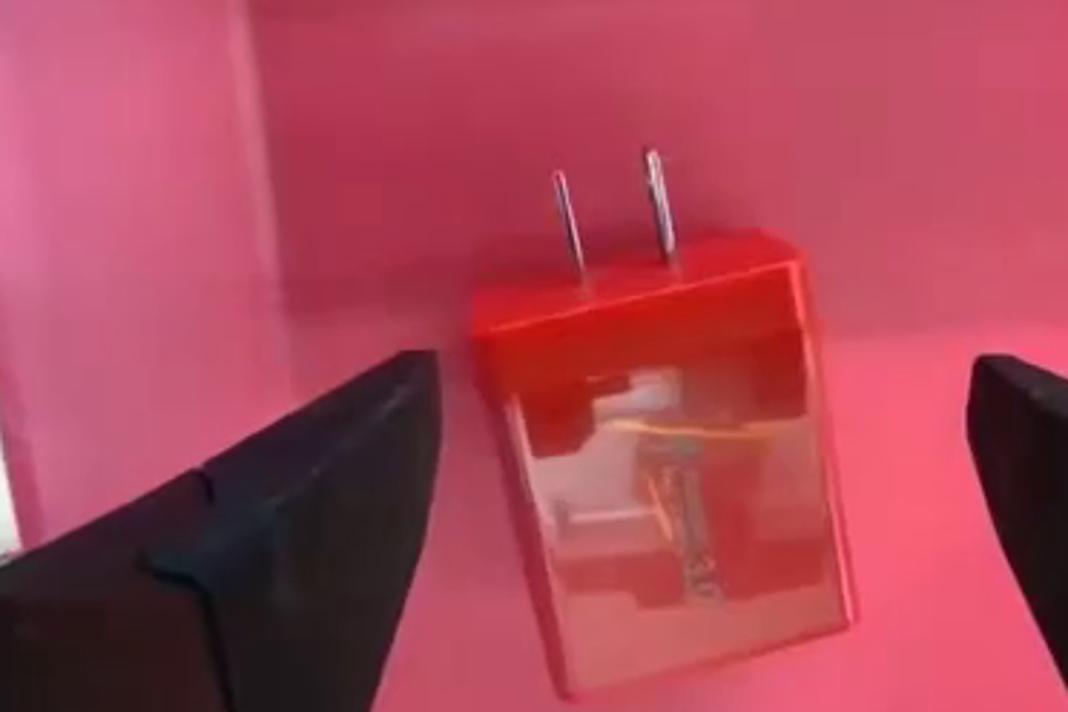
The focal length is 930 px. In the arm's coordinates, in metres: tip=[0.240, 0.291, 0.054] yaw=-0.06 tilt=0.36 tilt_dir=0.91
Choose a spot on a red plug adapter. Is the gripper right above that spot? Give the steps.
Red plug adapter: pixel (664, 452)
Going straight down, the gripper lands at: (671, 385)
Error right in the picture ~ 0.000 m
Error up in the picture ~ -0.009 m
Picture right, in the arm's axes = (cos(yaw), sin(yaw)) = (cos(-0.06), sin(-0.06)) = (0.998, -0.060)
Picture up, in the arm's axes = (-sin(yaw), cos(yaw)) = (0.060, 0.998)
Move = error right * picture right + error up * picture up = 0.000 * (0.998, -0.060) + (-0.009) * (0.060, 0.998) = (-0.001, -0.009) m
Goal = tip + move = (0.240, 0.291) + (-0.001, -0.009) = (0.239, 0.282) m
Distance to move = sqrt((-0.001)**2 + (-0.009)**2) = 0.009 m
Lined up (within 0.02 m)? 0.009 < 0.02, so yes
